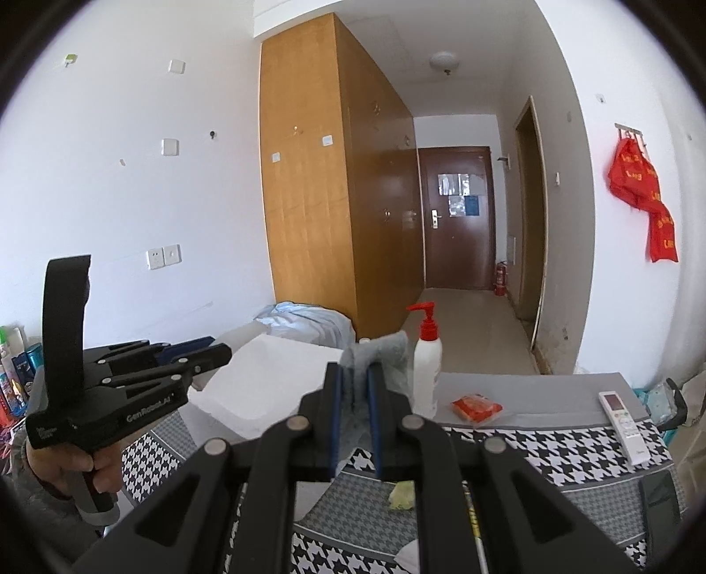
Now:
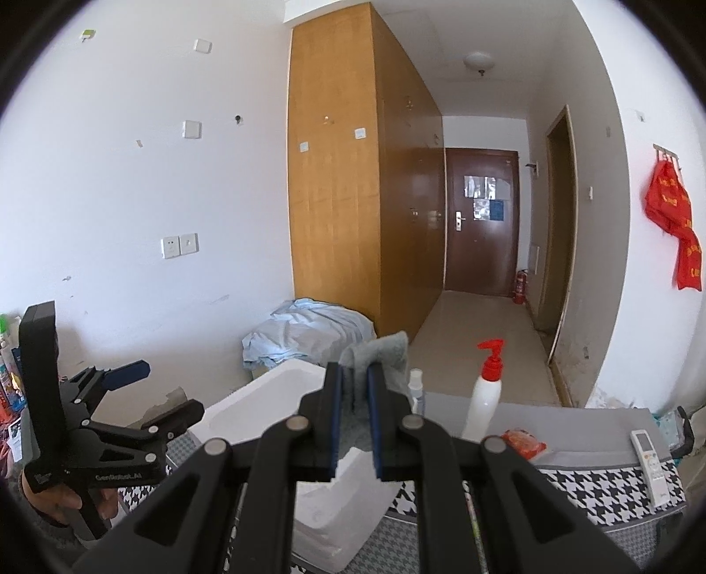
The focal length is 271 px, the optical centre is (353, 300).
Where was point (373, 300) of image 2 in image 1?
[349, 299]
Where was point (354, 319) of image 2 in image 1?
[332, 317]
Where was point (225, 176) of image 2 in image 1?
[203, 190]
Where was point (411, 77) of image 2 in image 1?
[377, 83]
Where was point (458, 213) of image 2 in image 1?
[434, 211]
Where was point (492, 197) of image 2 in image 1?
[467, 193]
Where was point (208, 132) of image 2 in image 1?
[185, 149]
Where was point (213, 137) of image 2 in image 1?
[190, 153]
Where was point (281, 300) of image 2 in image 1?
[263, 305]
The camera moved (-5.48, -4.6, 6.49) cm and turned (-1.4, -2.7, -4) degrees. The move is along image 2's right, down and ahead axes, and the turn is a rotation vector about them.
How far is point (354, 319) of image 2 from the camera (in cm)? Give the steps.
In image 1: (332, 317)
Lens distortion: small
Corrected for the turn = (332, 317) rotated by (1.4, 2.7, 4) degrees = (344, 309)
Disparity in x = 344 - 354 = -10 px
Pixels from centre = 344 - 353 = -9 px
Depth = (focal length · move right - pixels from centre · move ahead) / disparity = (271 · (-5.48) - (-9) · 6.49) / (-10) = (-1485.08 - (-58.41)) / (-10) = -1426.67 / (-10) = 142.7 cm
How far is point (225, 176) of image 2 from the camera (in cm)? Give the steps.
In image 1: (203, 190)
Lens distortion: too large to triangulate
Depth ≈ 110.5 cm
